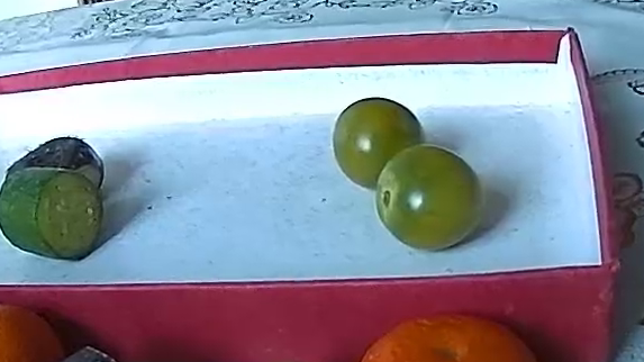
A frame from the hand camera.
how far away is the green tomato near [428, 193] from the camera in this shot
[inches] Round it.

10 inches from the camera.

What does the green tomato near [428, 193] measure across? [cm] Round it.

About 3 centimetres.

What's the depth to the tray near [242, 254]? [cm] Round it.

Roughly 29 centimetres.

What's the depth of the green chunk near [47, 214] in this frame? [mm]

Its depth is about 283 millimetres.

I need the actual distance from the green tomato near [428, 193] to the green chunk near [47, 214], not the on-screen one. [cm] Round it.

14 centimetres

